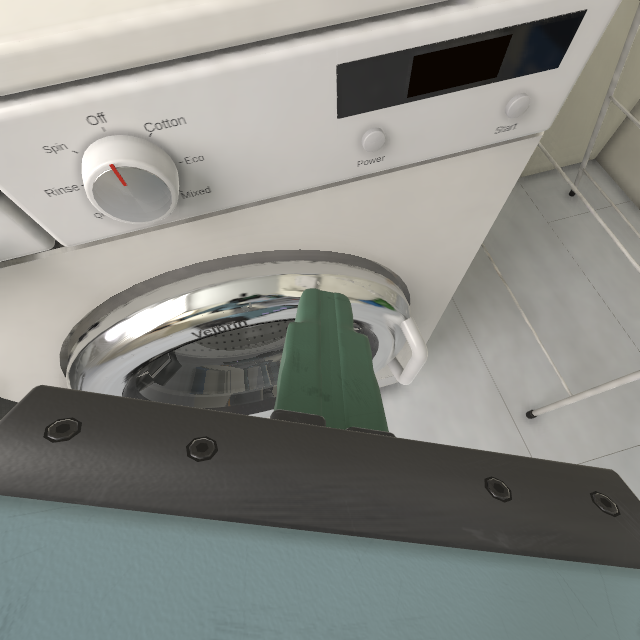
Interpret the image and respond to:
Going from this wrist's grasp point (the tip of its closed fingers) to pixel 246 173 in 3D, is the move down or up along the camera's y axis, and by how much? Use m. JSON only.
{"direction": "up", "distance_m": 0.095}

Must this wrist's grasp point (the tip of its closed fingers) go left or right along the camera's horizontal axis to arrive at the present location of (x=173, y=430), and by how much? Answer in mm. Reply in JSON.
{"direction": "left", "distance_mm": 25}

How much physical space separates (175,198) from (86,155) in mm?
48

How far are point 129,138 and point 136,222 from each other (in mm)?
50

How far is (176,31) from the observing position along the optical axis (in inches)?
6.60

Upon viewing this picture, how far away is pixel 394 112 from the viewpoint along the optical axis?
233mm

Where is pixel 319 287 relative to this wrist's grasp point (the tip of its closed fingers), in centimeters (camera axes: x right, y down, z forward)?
(-0.1, -2.7, 18.7)

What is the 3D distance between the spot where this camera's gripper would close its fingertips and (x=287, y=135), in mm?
136

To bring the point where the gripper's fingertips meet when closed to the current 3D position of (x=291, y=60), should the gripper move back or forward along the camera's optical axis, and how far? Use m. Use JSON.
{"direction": "forward", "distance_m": 0.037}

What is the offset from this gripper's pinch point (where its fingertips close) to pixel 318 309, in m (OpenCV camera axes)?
(-0.001, 0.000, -0.022)

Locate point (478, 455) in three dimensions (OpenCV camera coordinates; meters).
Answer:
(0.030, 0.026, 0.068)

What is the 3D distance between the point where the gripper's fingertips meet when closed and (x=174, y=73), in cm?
14.4

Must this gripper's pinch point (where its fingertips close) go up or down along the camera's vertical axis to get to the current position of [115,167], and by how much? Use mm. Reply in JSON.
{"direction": "up", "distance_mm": 78}

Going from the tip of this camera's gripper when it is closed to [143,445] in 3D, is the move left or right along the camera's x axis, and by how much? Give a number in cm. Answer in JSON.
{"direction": "left", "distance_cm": 2.8}

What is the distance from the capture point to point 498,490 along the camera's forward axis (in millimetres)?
62

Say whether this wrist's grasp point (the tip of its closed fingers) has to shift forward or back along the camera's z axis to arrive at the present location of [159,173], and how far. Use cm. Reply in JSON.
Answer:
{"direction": "forward", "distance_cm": 5.1}

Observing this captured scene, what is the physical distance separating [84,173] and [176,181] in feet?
0.155

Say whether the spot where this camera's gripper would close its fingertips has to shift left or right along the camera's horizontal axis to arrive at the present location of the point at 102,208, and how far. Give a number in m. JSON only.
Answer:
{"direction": "left", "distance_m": 0.129}

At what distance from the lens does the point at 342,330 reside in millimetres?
121

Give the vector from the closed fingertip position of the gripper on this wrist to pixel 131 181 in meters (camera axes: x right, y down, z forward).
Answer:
(-0.106, -0.074, 0.050)
